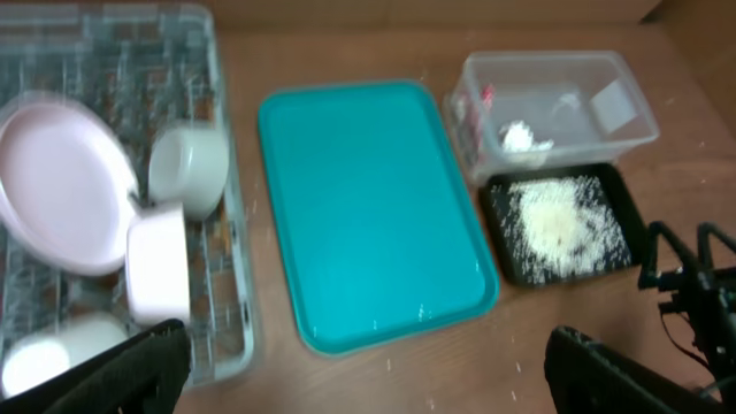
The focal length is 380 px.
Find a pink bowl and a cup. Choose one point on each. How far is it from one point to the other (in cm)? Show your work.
Pink bowl: at (156, 265), depth ≈ 33.7 cm
Cup: at (58, 350), depth ≈ 33.6 cm
Offset in the image plane ≈ 11.8 cm
Depth offset = 33.7 - 33.6 = 0.1 cm
Distance = √(offset in the image plane² + depth offset²) = √(11.8² + 0.1²) = 11.8 cm
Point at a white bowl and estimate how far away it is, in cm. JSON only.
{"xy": [186, 171], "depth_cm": 42.0}
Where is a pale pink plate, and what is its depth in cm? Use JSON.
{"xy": [58, 185], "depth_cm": 40.2}
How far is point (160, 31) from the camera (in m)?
0.525
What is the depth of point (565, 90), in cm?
74.7
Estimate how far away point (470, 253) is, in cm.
58.5
